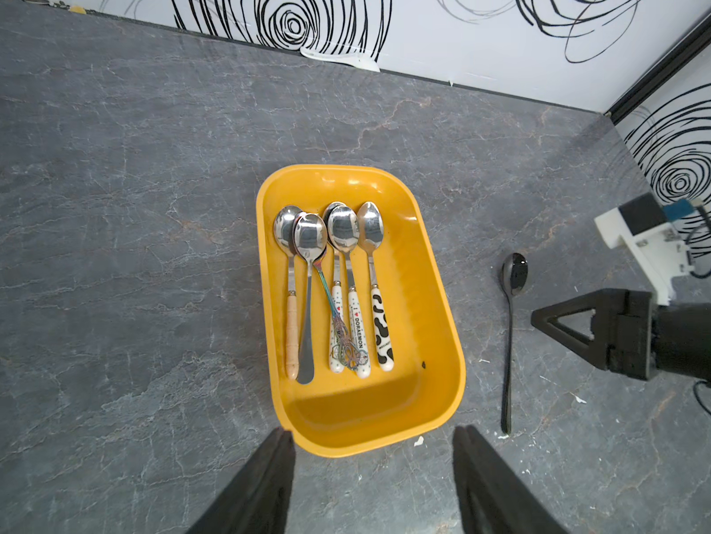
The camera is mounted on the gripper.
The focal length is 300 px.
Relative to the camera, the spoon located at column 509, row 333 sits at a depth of 36.4 centimetres.
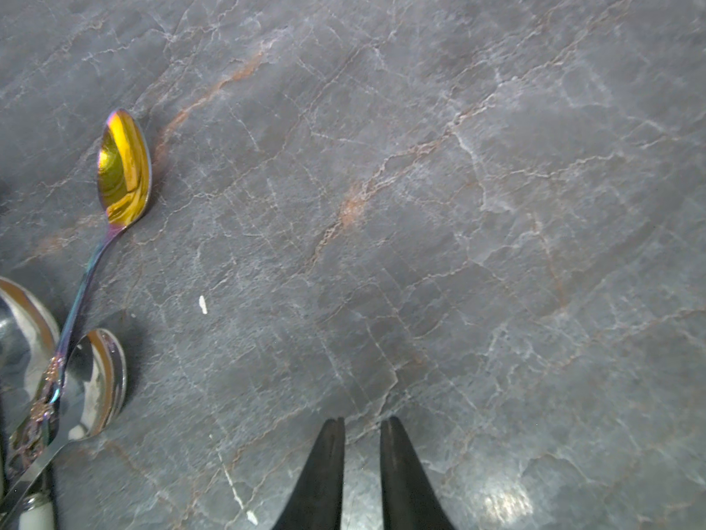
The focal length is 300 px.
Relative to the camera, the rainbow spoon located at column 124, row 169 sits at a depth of 15.1 centimetres.
